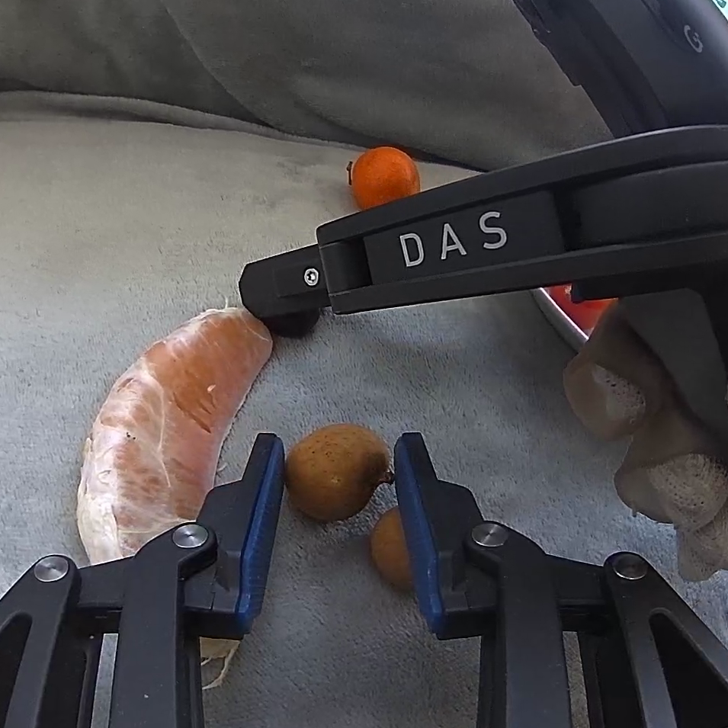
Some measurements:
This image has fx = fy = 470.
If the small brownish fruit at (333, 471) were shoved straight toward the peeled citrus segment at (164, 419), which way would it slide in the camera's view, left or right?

left

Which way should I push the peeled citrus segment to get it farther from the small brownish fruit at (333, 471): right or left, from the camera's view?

left

